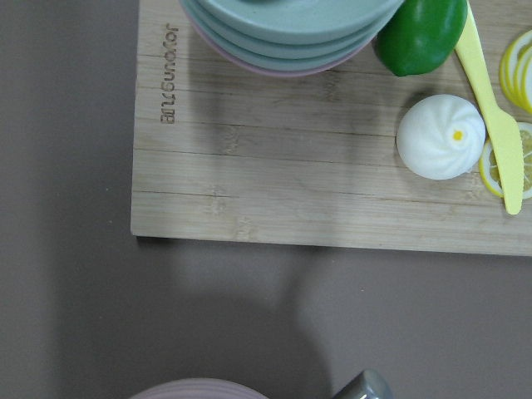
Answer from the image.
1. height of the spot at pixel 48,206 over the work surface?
Its height is 0.000 meters.
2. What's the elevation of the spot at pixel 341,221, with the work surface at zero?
It's 0.016 meters up.
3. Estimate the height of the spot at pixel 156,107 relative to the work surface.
It's 0.017 meters up.
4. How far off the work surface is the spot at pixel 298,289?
It's 0.000 meters up.
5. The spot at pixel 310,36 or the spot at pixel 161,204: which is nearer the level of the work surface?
It's the spot at pixel 161,204.
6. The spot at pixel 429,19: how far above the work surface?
Its height is 0.066 meters.
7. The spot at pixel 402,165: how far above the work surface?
Its height is 0.016 meters.
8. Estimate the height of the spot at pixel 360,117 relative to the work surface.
It's 0.016 meters up.
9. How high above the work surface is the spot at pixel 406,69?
It's 0.050 meters up.
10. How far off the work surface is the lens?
It's 0.304 meters up.
